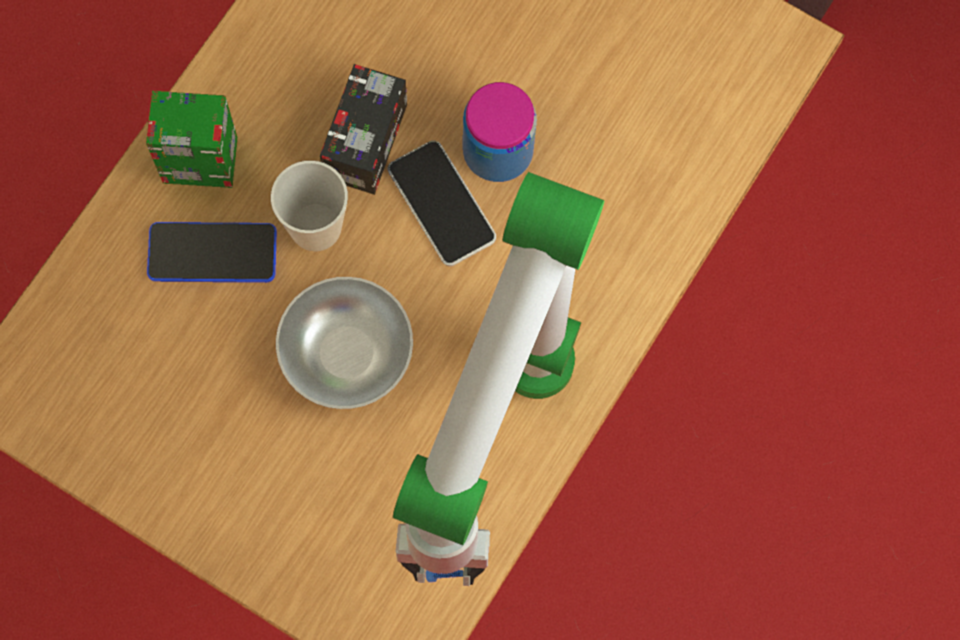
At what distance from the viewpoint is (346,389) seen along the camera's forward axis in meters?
2.28

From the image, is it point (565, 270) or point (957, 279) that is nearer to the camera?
point (565, 270)

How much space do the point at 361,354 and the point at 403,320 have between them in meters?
0.07

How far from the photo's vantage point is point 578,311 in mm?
2314

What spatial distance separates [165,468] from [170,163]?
0.36 metres

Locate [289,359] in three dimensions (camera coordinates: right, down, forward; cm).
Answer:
(-22.2, 4.6, 226.6)

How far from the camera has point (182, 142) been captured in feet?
7.29

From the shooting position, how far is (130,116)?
3.35 metres

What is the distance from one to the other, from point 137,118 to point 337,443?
126.3cm

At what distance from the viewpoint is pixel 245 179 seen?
2354 mm

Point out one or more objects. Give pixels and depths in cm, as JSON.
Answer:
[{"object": "box", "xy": [365, 127], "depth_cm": 228.8}, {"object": "phone", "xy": [212, 252], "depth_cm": 231.9}]

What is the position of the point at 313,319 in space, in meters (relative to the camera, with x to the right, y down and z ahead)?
(-0.196, -0.001, 2.293)

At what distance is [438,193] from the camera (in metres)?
2.34

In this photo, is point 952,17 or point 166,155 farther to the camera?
point 952,17

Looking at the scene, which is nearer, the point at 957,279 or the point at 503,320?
the point at 503,320

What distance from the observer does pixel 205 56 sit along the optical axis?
7.866 ft

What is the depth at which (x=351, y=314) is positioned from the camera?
2302 mm

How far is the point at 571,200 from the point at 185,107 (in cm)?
70.4
